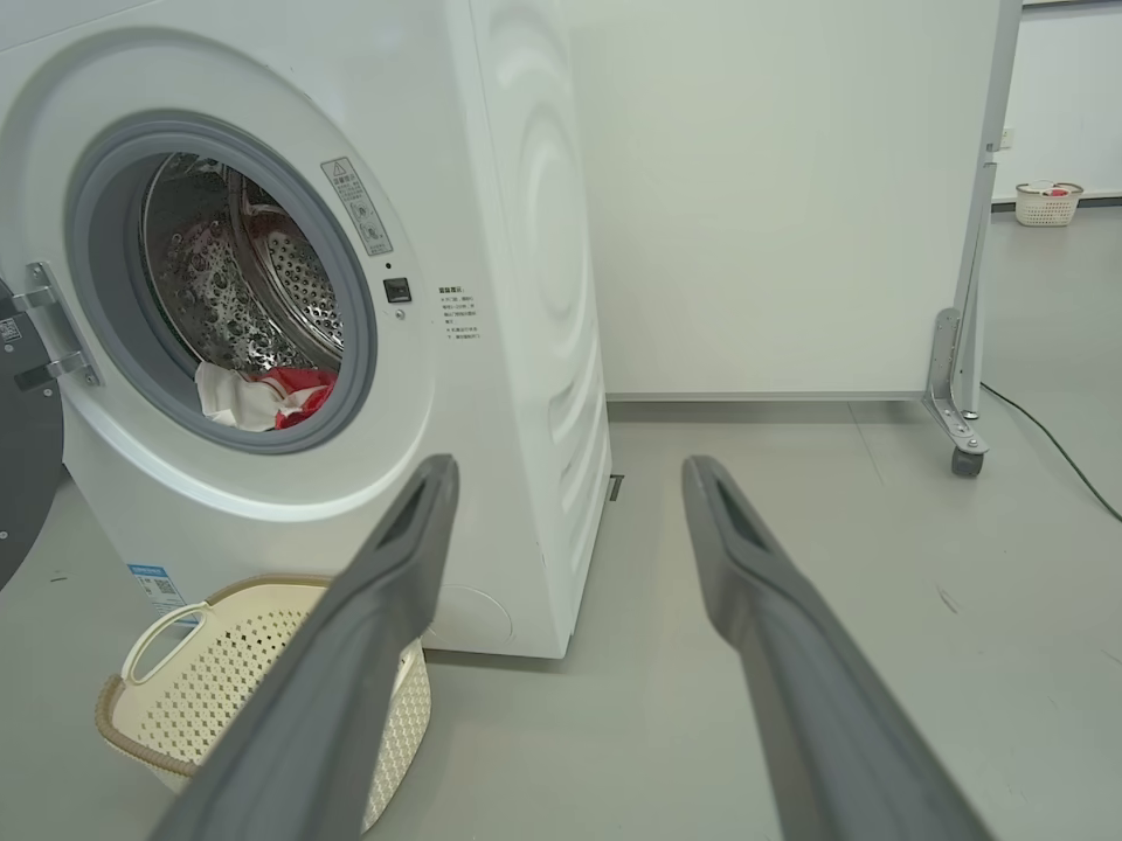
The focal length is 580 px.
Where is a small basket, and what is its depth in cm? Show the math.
Location: (1044, 212)
Edges: (1016, 203), (1078, 203)
Span in pixels = 1078 - 1016 = 62 px
True span ≈ 24.4 cm
Distance = focal length × true span / span in pixels = 580 × 24.4 / 62 = 228.3 cm
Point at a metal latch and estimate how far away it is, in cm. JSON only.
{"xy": [41, 299], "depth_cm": 57.3}
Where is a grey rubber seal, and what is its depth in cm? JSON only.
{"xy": [130, 150], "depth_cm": 49.0}
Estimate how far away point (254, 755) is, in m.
0.060
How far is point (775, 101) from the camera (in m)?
0.864
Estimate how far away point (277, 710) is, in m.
0.065
